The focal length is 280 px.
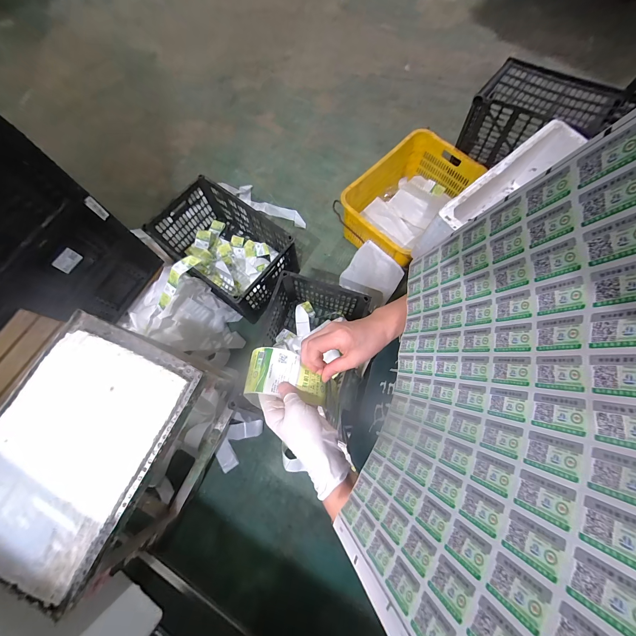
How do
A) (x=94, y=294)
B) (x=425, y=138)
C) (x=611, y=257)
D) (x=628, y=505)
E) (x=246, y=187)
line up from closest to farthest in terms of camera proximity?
(x=628, y=505)
(x=611, y=257)
(x=94, y=294)
(x=425, y=138)
(x=246, y=187)

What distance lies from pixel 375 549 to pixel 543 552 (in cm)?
11.2

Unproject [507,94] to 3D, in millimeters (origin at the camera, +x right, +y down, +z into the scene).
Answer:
(776, -916, 1143)

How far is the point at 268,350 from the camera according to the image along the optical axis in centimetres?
38.2

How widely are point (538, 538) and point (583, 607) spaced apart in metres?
0.02

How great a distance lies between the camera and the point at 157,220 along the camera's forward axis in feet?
3.92

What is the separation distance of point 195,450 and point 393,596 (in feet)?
3.62

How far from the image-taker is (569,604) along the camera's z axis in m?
0.11

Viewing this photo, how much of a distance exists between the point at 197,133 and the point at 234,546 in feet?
7.22

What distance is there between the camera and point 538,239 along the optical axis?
0.16 m

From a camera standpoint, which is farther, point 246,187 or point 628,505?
point 246,187

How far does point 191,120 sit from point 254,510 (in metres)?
2.10

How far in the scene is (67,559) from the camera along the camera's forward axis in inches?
22.85

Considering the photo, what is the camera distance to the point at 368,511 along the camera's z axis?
225 mm

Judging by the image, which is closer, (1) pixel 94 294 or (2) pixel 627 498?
(2) pixel 627 498

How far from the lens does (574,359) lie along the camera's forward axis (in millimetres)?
135

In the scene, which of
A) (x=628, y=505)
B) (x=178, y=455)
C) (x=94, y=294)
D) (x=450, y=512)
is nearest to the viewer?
(x=628, y=505)

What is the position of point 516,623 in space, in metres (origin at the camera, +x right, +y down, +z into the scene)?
(0.081, 0.125, 0.114)

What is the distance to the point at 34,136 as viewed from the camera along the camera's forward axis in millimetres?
1487

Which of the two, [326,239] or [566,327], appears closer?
[566,327]

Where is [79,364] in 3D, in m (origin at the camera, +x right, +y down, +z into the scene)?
(-0.610, 0.119, 0.713)

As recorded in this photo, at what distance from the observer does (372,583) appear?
18.0cm

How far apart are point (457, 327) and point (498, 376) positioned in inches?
2.14
